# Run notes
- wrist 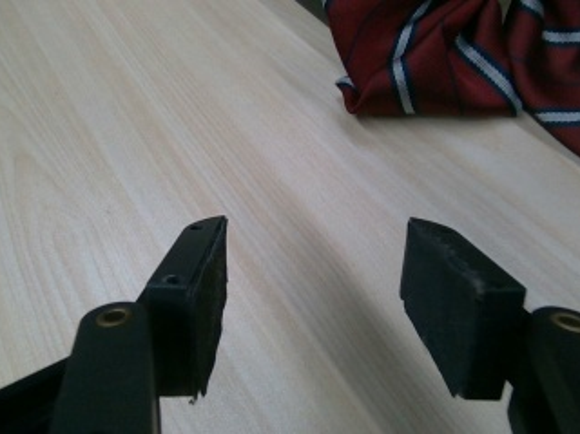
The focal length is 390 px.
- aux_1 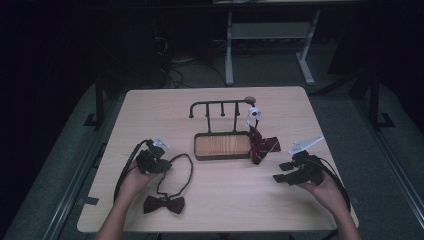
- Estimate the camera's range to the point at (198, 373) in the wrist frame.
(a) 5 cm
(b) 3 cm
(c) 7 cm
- (c) 7 cm
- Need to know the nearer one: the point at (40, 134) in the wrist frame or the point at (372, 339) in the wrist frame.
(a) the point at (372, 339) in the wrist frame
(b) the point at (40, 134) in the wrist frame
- (a) the point at (372, 339) in the wrist frame
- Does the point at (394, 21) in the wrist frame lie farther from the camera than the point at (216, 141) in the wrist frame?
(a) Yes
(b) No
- (b) No
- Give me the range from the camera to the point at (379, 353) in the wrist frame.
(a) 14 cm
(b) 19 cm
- (a) 14 cm
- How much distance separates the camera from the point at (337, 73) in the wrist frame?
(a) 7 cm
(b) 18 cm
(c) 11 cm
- (b) 18 cm
